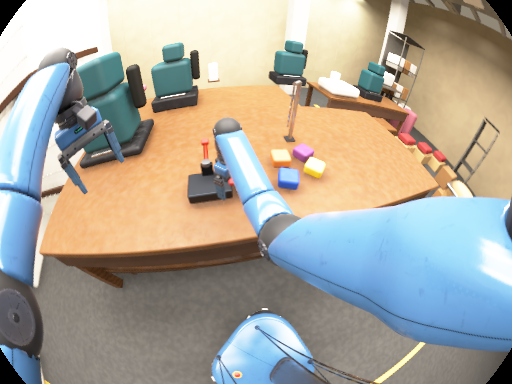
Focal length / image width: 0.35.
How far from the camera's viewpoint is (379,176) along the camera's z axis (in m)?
0.89

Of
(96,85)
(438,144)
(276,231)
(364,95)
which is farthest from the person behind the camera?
(438,144)

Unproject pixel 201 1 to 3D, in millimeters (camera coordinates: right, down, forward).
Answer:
(-1167, -4078, 2176)

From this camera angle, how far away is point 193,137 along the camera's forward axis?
101.7 centimetres

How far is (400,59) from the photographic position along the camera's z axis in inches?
80.51

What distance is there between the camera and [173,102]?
1.38 meters

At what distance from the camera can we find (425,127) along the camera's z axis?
135.94 inches

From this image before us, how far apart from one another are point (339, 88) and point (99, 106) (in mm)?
2444

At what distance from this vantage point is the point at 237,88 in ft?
6.07

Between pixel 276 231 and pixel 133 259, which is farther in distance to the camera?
pixel 133 259

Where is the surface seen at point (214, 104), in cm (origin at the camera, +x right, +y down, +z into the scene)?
(-38.3, -80.7, 150.4)

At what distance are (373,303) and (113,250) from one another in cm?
78.8

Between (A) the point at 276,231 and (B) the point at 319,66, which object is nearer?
(A) the point at 276,231

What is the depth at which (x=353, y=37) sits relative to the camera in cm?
324.5

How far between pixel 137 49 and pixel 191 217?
459.6 centimetres

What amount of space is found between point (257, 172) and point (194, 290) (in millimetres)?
1173

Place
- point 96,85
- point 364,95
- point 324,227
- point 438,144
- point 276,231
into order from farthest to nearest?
point 438,144 → point 364,95 → point 96,85 → point 276,231 → point 324,227

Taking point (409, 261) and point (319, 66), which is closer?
point (409, 261)

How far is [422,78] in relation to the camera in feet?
9.64

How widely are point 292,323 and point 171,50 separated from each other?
2291 millimetres

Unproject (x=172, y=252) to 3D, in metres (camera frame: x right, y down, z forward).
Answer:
(-0.305, 0.221, 0.587)

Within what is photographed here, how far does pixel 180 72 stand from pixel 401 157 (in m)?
1.94

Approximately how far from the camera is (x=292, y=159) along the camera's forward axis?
0.92 meters
